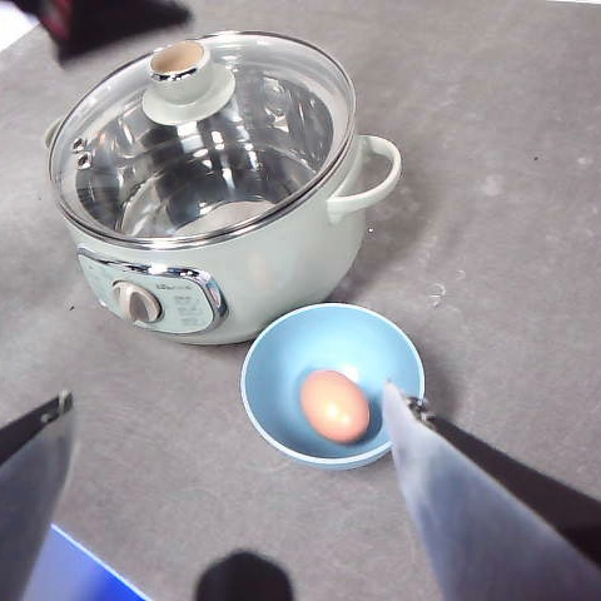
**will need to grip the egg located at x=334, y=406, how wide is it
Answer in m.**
The egg located at x=334, y=406: about 0.054 m.

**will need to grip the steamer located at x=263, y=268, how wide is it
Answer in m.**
The steamer located at x=263, y=268: about 0.229 m.

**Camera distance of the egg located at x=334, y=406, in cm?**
It's about 37.9 cm away.

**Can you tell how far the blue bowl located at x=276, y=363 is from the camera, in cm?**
41.3 cm or so.

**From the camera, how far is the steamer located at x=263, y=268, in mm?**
About 388 mm from the camera.

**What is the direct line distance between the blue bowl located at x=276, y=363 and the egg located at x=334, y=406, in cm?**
About 5.6 cm.

